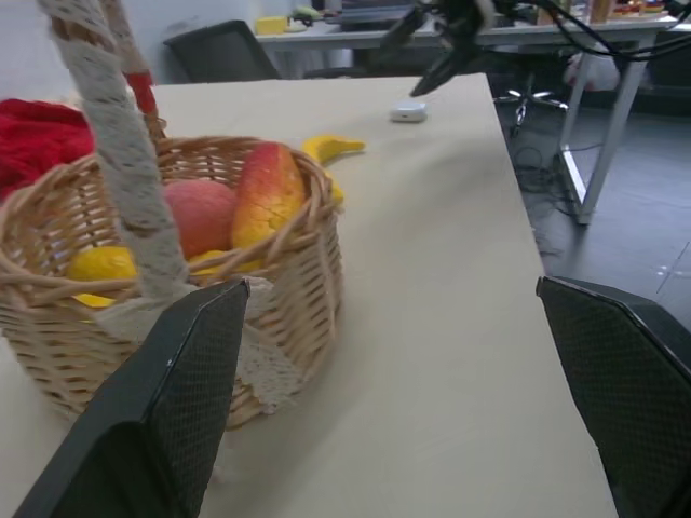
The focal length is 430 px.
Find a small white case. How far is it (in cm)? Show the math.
Pixel: (407, 109)
Endpoints: (391, 111), (427, 111)
Apparent span = 427 - 391 = 36 px
Real span ≈ 5.0 cm
Depth = focal length * real span / apparent span = 430 * 5.0 / 36 = 59.7 cm
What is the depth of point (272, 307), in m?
0.194
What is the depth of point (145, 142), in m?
0.140
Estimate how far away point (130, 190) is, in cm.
14.1
